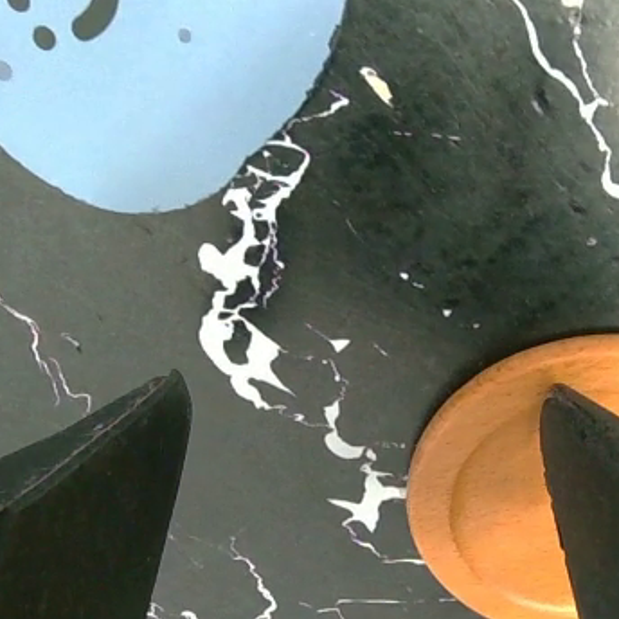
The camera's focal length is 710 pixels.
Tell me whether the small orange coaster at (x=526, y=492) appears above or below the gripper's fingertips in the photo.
below
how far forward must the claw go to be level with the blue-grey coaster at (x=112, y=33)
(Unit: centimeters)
3.9
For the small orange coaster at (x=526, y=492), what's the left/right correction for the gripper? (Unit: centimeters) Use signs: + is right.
3.8
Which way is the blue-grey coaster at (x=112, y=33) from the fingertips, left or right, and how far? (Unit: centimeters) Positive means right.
-4.5
